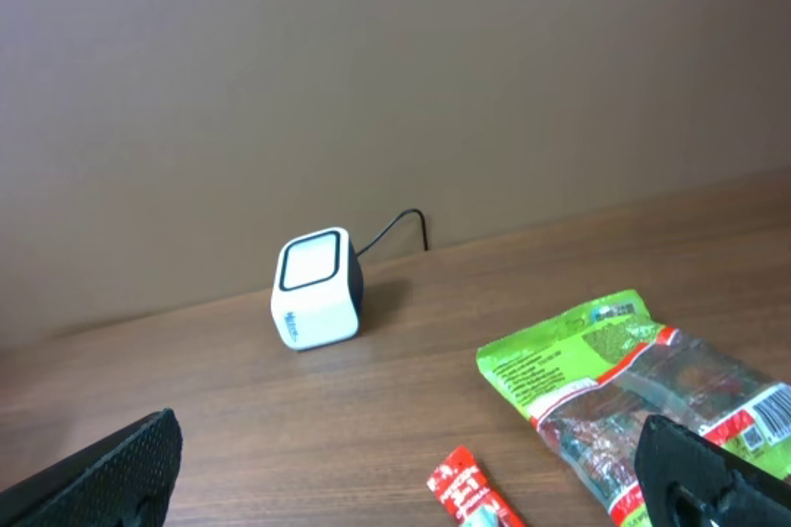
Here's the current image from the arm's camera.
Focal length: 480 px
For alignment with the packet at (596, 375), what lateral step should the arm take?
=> Right 12.3 cm.
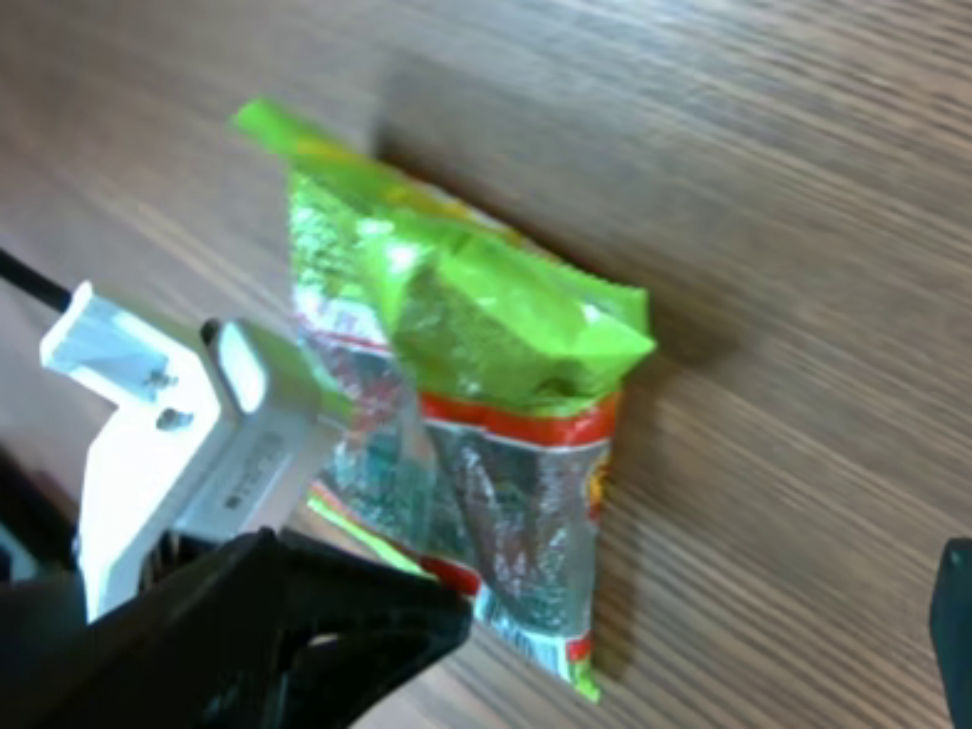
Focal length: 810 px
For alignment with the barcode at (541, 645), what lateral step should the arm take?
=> Left 2.0 cm.
